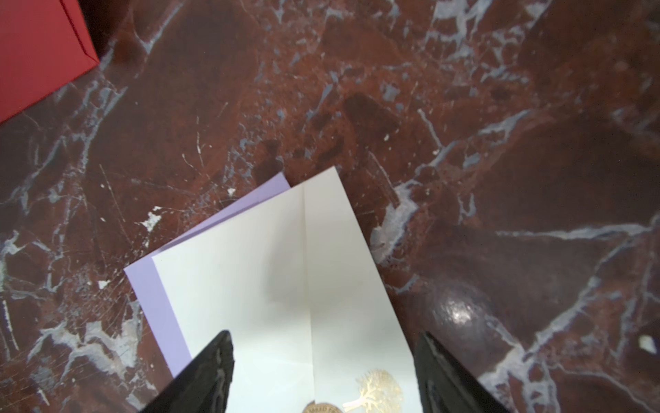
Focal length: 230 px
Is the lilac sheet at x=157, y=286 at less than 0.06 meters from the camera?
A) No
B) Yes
A)
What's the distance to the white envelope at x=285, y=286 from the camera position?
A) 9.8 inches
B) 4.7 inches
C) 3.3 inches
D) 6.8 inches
B)
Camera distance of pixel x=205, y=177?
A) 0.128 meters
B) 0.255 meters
A)
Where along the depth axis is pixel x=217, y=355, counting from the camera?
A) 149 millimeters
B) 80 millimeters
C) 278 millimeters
B)
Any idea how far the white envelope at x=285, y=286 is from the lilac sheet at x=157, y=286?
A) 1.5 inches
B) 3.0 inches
B)
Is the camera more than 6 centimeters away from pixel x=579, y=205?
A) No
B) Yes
B)
